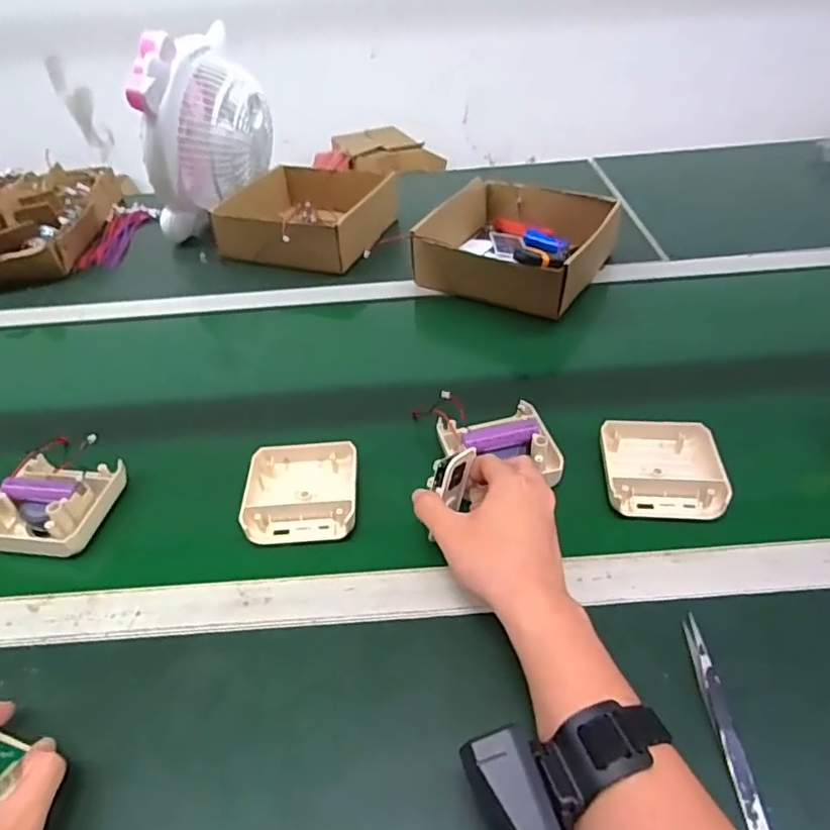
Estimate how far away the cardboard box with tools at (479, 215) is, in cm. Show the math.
Opposite edges: (413, 227), (605, 264)
Physical size ≈ 25.1 cm
Size in the image = √((605 - 413)² + (264 - 227)²) = 196 px
Focal length ≈ 620 px
Distance = focal length · physical size / size in the image = 620 · 25.1 / 196 = 79.4 cm
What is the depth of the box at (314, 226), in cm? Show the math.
Opposite edges: (214, 209), (392, 224)
Physical size ≈ 26.4 cm
Size in the image = √((392 - 214)² + (224 - 209)²) = 179 px
Distance = focal length · physical size / size in the image = 620 · 26.4 / 179 = 91.4 cm
